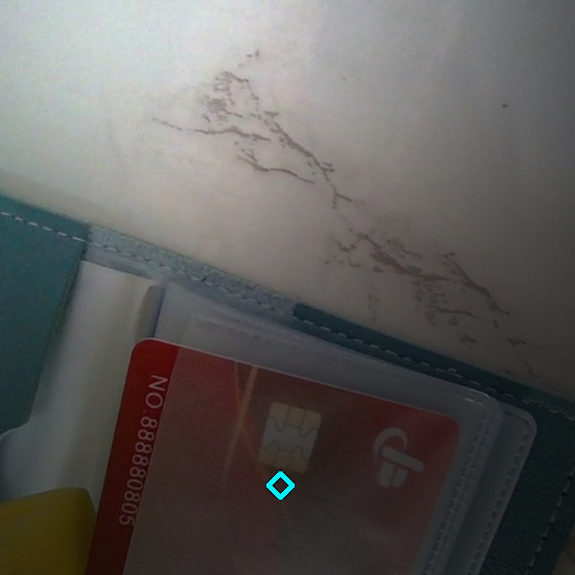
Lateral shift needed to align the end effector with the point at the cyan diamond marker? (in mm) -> 11 mm left
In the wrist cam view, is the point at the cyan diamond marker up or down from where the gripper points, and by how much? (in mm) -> 12 mm up
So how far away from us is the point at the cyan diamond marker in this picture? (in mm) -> around 84 mm
